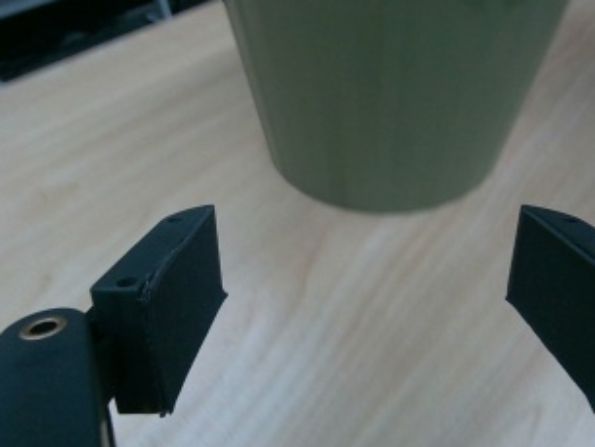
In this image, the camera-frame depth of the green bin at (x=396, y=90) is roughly 7 inches.
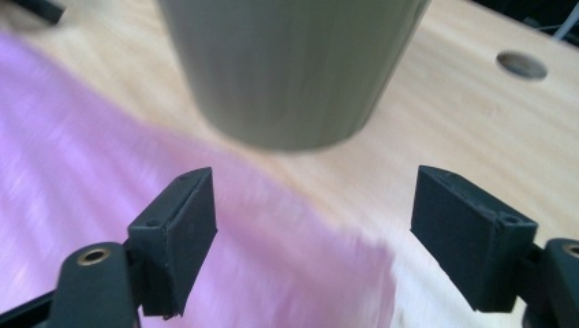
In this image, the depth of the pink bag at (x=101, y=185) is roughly 8 inches.
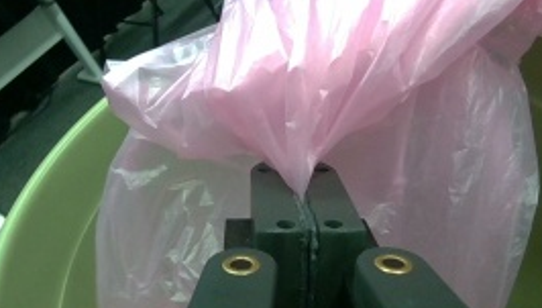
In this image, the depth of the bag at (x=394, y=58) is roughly 4 inches.
